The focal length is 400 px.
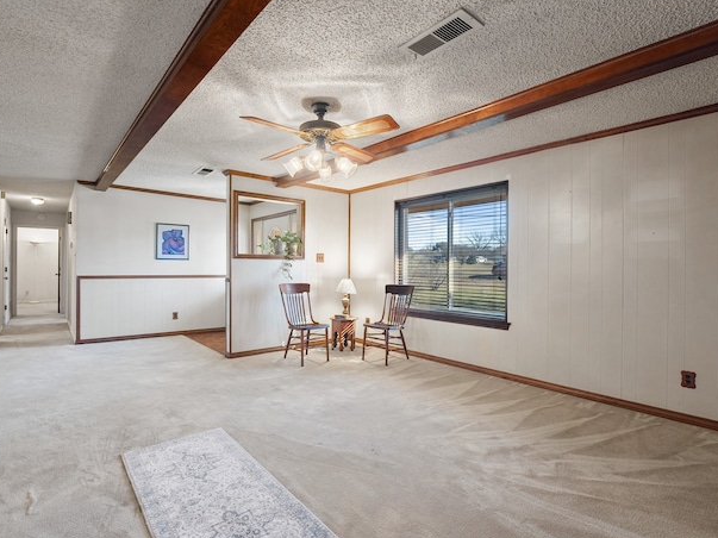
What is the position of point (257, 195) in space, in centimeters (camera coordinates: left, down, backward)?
(131, -95, -525)

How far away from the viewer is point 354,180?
5.41 meters

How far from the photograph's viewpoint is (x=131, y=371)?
14.1 feet

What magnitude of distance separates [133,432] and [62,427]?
0.54 m

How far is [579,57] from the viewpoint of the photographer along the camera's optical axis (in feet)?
7.60

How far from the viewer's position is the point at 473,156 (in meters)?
4.24

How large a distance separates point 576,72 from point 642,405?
259cm

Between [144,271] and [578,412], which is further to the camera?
[144,271]

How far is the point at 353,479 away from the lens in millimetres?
2136

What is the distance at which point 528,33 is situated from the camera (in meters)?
2.09

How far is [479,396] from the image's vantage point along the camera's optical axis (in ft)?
11.5

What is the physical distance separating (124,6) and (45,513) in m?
2.36

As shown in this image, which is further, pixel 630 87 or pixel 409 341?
pixel 409 341

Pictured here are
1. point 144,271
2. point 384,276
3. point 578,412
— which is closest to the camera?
point 578,412

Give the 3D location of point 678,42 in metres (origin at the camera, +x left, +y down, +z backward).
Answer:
(-1.65, -1.18, -2.08)

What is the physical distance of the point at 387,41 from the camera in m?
2.16

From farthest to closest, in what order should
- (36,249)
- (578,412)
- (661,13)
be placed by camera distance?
1. (36,249)
2. (578,412)
3. (661,13)

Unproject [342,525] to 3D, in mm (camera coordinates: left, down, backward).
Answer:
(73, 1126, -1748)

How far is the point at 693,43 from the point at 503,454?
8.04 feet

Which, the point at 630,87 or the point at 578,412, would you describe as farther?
the point at 578,412

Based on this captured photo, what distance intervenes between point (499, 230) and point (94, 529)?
399 cm

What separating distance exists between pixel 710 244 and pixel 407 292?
2876 millimetres

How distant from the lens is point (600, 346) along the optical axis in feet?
11.3
